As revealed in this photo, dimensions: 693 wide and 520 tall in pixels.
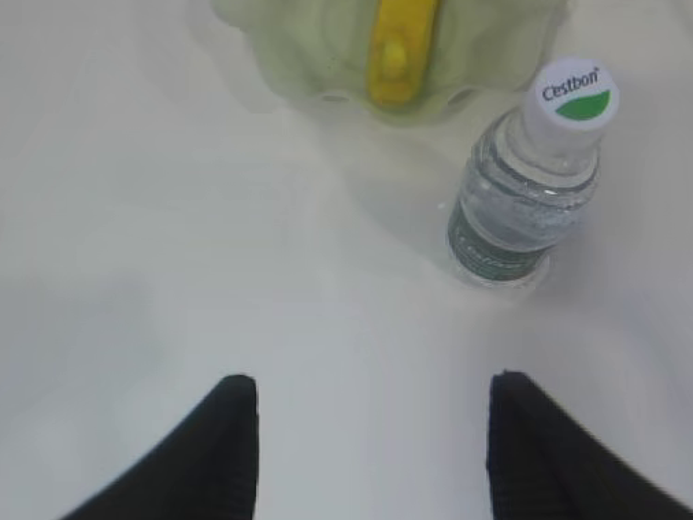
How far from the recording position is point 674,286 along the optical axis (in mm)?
395

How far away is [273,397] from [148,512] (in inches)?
12.28

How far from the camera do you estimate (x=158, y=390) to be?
38.9 cm

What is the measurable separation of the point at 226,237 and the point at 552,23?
26.3 cm

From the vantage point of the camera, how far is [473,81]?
16.64 inches

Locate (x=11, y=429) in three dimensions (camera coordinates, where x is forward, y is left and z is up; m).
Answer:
(0.385, 0.187, -0.094)

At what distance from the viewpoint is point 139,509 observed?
7.8 centimetres

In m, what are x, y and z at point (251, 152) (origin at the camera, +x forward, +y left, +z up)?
(0.435, 0.061, 0.070)

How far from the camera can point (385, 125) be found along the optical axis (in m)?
0.437

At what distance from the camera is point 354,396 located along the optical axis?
383 mm

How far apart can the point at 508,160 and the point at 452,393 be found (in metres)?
0.155

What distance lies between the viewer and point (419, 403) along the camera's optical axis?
38.0cm

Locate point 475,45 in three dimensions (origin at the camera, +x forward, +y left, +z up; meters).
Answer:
(0.445, -0.086, 0.143)

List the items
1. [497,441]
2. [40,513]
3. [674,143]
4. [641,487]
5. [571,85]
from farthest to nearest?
[674,143], [40,513], [571,85], [497,441], [641,487]

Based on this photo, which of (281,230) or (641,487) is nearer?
(641,487)

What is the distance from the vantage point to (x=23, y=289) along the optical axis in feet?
1.349

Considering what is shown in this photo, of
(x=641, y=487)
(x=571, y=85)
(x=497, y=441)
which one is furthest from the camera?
(x=571, y=85)

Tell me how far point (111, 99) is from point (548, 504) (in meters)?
0.429

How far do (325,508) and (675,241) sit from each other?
0.843 feet

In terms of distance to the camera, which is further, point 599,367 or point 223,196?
point 223,196

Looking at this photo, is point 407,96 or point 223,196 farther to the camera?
point 223,196

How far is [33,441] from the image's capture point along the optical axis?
1.256 ft

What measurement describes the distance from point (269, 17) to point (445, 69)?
0.394 feet
